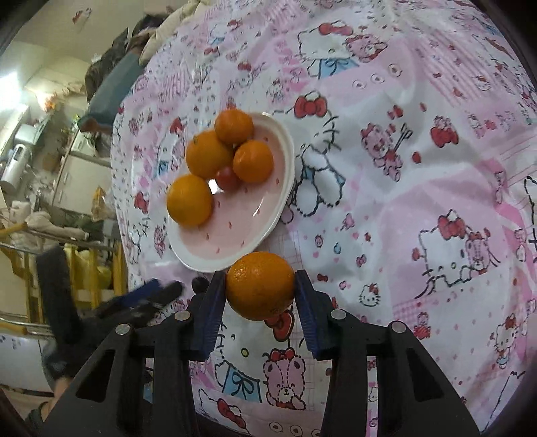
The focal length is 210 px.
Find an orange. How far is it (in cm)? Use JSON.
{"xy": [260, 282], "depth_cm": 10.6}
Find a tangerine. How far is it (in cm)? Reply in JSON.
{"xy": [207, 155], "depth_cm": 22.6}
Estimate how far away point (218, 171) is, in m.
0.232
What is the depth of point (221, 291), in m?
0.103
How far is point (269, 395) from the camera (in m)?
0.145
